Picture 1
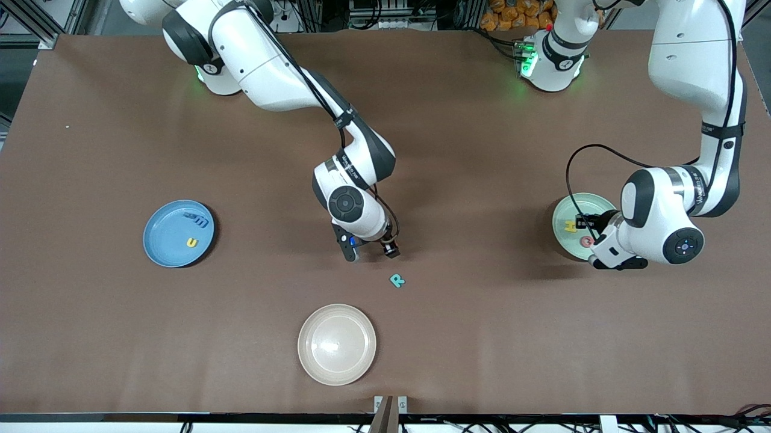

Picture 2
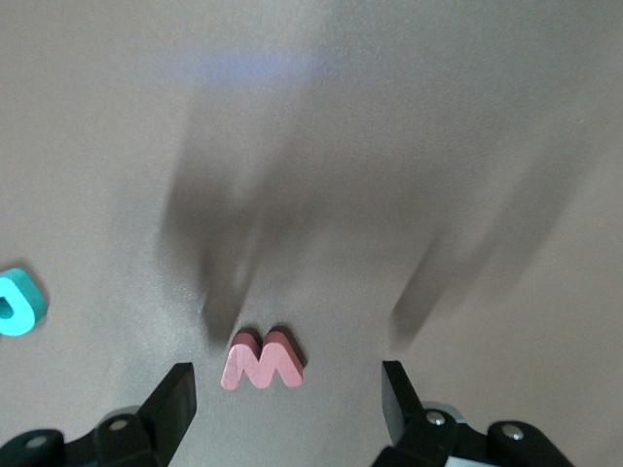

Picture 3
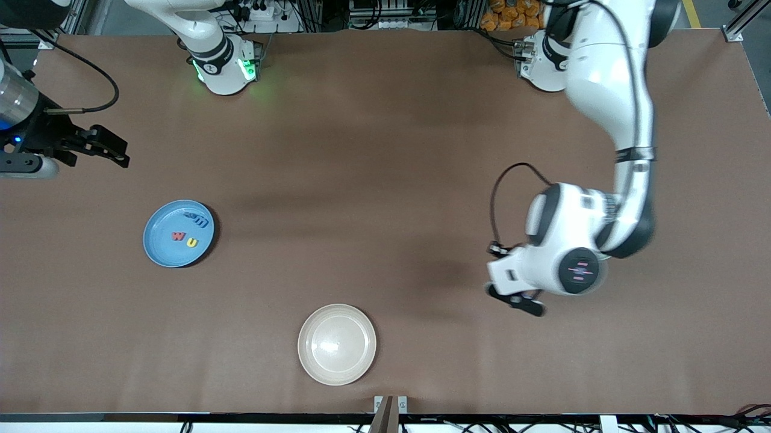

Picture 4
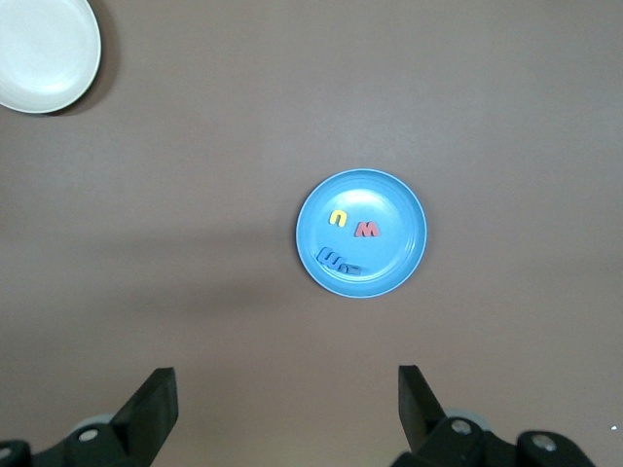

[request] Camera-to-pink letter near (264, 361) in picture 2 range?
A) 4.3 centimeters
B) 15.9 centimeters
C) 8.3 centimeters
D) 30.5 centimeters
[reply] B)
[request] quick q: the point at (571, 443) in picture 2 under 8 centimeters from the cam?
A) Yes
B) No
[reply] B)
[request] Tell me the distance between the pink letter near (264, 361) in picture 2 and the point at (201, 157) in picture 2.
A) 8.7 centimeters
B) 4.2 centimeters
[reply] A)
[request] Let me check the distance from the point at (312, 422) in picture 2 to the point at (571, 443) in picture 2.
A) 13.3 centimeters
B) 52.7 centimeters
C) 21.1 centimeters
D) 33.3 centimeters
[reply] A)
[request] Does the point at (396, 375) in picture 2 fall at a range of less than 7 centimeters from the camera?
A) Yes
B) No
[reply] B)
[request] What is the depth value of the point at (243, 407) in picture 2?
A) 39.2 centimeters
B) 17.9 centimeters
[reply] B)
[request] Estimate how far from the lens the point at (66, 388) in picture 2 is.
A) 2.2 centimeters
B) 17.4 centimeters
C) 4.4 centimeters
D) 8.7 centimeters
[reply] B)
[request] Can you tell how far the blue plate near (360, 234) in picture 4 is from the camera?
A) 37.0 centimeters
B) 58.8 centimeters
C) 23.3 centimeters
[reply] B)
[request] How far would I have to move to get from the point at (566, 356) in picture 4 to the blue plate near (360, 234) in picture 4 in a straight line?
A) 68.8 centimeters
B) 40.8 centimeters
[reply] B)
